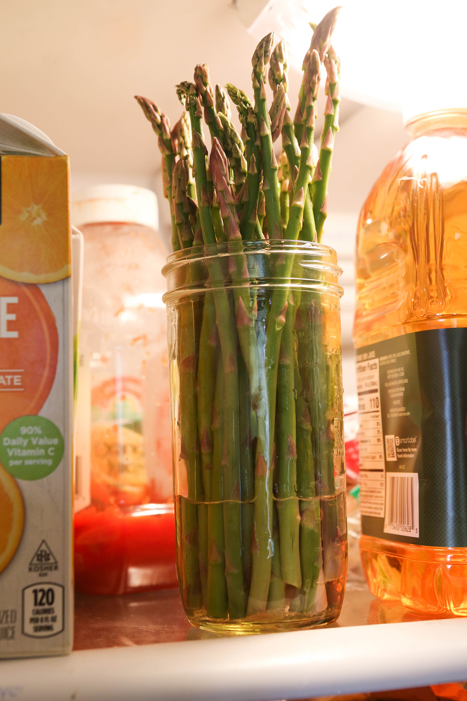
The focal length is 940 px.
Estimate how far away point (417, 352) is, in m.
0.446
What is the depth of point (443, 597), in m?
0.442
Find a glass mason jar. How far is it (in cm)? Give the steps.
Location: (258, 434)
Endpoints: (250, 243), (261, 630)
Apparent size = sqrt((261 - 250)^2 + (630 - 243)^2) = 387 px
Physical size ≈ 16.5 cm
Distance from the camera = focal length * physical size / apparent size = 940 * 16.5 / 387 = 40.1 cm
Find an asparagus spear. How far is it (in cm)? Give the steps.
Location: (288, 456)
Endpoints: (290, 296), (290, 582)
Apparent size = 582 - 296 = 286 px
Physical size ≈ 11.9 cm
Distance from the camera = focal length * physical size / apparent size = 940 * 11.9 / 286 = 39.1 cm
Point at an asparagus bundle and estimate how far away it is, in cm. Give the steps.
Location: (253, 340)
Endpoints: (253, 617), (257, 45)
Apparent size = sqrt((257 - 253)^2 + (617 - 45)^2) = 572 px
Physical size ≈ 24.6 cm
Distance from the camera = focal length * physical size / apparent size = 940 * 24.6 / 572 = 40.4 cm
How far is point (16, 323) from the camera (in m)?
0.362
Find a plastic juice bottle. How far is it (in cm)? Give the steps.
Location: (122, 398)
Endpoints: (120, 185), (125, 592)
Apparent size = sqrt((125 - 120)^2 + (592 - 185)^2) = 407 px
Physical size ≈ 22.2 cm
Distance from the camera = focal length * physical size / apparent size = 940 * 22.2 / 407 = 51.3 cm
